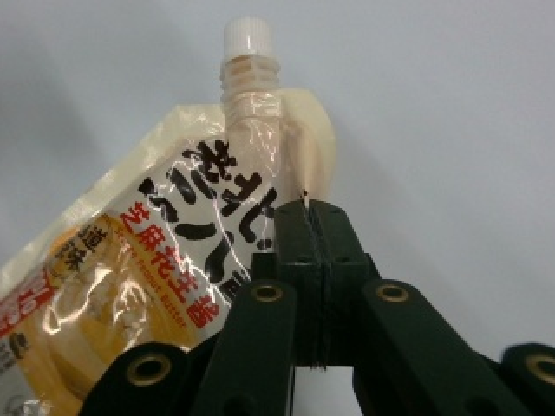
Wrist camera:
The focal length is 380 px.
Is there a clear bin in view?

No.

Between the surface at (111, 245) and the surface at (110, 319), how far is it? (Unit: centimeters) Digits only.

2.2

